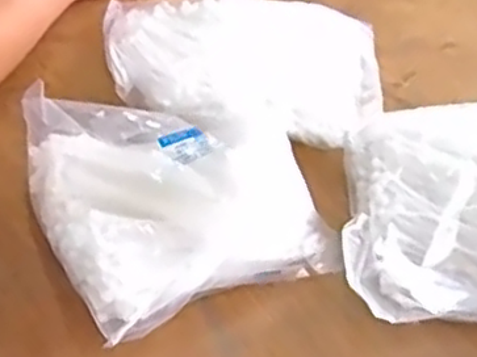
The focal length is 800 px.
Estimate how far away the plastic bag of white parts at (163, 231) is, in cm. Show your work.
Edges: (34, 217), (321, 217)
Real size ≈ 20.2 cm
Size in the image = 321 - 34 = 287 px
Depth = focal length * real size / size in the image = 800 * 20.2 / 287 = 56.3 cm
